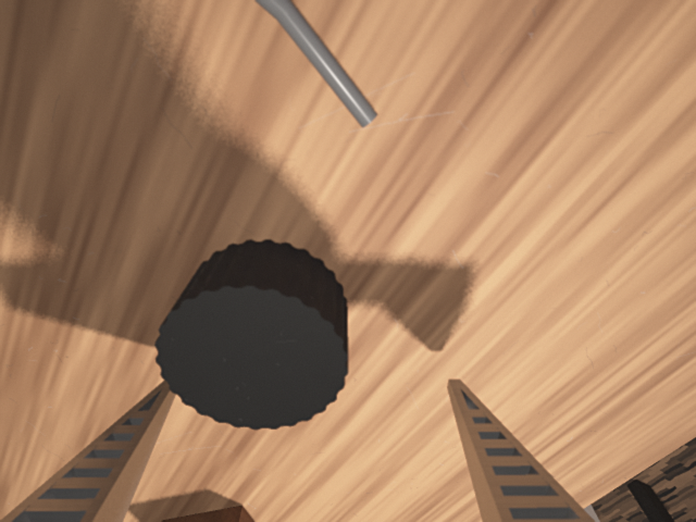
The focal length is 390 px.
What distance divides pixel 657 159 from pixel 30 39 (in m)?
0.167

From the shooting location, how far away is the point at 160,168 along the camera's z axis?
111 mm

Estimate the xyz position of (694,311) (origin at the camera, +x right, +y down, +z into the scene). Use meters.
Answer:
(0.121, 0.018, 0.137)

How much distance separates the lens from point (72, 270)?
0.415ft

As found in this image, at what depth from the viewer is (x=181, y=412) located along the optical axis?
0.523ft

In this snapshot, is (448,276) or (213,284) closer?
(213,284)

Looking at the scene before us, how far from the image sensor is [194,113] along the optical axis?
0.104 meters

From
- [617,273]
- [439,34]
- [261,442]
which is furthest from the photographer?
[261,442]

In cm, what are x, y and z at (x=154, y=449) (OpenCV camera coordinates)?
(-8.4, 8.2, 17.1)

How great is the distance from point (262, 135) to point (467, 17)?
59 mm

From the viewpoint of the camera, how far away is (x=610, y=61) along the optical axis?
3.88 inches

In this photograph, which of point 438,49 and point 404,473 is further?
point 404,473

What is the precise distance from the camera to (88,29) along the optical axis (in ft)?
0.309

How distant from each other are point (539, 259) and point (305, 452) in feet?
0.414

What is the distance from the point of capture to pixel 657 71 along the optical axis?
100mm

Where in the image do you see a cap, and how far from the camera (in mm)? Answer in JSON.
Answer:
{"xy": [257, 337], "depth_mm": 106}

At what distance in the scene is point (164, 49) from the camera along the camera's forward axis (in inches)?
3.80

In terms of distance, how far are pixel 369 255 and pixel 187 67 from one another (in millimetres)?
71
